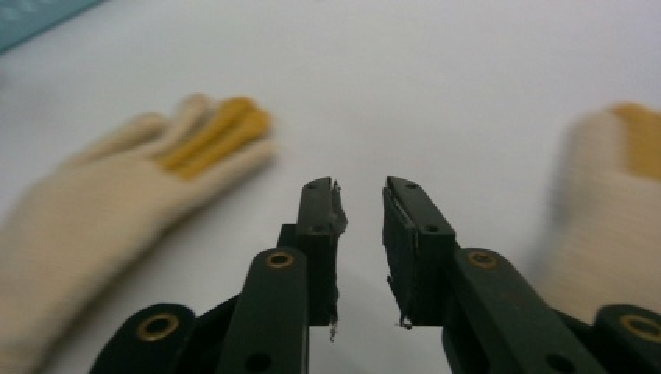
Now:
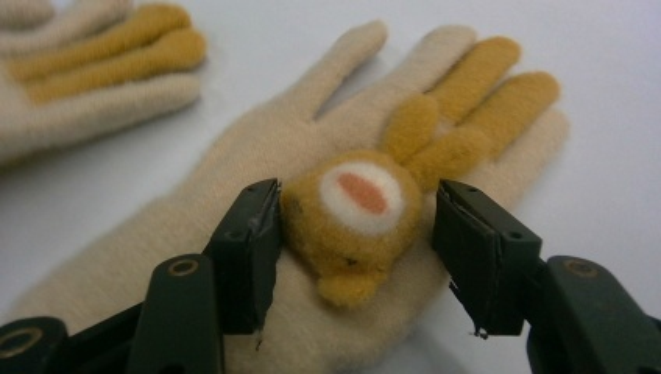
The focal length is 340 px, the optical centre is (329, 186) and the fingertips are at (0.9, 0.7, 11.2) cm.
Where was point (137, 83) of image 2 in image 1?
[240, 152]
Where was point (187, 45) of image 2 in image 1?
[259, 121]
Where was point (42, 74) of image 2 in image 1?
[180, 161]
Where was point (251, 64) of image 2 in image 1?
[303, 122]
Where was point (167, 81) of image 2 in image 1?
[257, 146]
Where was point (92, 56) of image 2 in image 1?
[203, 143]
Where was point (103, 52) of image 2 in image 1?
[208, 138]
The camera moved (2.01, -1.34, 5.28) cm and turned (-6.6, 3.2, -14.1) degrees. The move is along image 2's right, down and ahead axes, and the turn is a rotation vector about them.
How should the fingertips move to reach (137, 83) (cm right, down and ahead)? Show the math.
In image 1: (240, 152)
Lens distortion: small
Without the rotation = (240, 152) rotated by (6.6, -3.2, 14.1) degrees = (234, 87)
Shift in x = 234 - 137 = 97 px
Pixels from centre = 234 - 329 = -95 px
Depth = (focal length * move right - pixels from centre * move ahead) / shift = (340 * 2.01 - (-95) * 5.28) / 97 = (683.4 - (-501.6)) / 97 = 1185 / 97 = 12.2 cm
Right of the camera = (x - centre x) * depth / focal length = (137 - 329) * 12.2 / 340 = -6.9 cm
Down from the camera = (y - centre y) * depth / focal length = (83 - 186) * 12.2 / 340 = -3.7 cm
Offset = (right, down, depth) - fingertips = (-6.9, -3.7, 12.2) - (0.9, 0.7, 11.2) = (-7.8, -4.4, 1.0) cm
Is that point where the fingertips would close? no
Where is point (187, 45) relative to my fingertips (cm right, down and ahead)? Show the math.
In image 1: (259, 121)
Lens distortion: small
Without the rotation = (259, 121) rotated by (6.6, -3.2, 14.1) degrees = (260, 60)
Shift in x = 260 - 187 = 73 px
Pixels from centre = 260 - 329 = -69 px
Depth = (focal length * move right - pixels from centre * move ahead) / shift = (340 * 2.01 - (-69) * 5.28) / 73 = (683.4 - (-364.32)) / 73 = 1047.72 / 73 = 14.4 cm
Right of the camera = (x - centre x) * depth / focal length = (187 - 329) * 14.4 / 340 = -6.0 cm
Down from the camera = (y - centre y) * depth / focal length = (45 - 186) * 14.4 / 340 = -6.0 cm
Offset = (right, down, depth) - fingertips = (-6.0, -6.0, 14.4) - (0.9, 0.7, 11.2) = (-6.9, -6.7, 3.2) cm
Is that point where the fingertips would close? no
